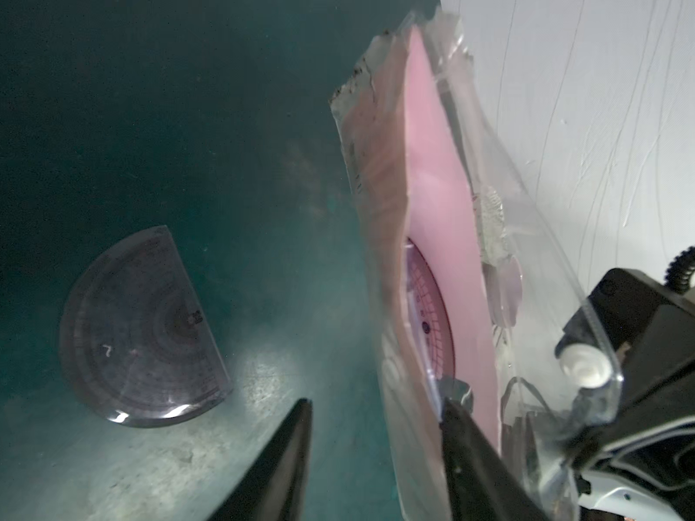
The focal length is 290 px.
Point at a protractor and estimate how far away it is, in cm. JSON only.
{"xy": [142, 329], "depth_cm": 14.2}
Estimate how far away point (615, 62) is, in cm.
43.0
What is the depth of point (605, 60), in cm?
43.6
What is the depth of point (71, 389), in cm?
12.2
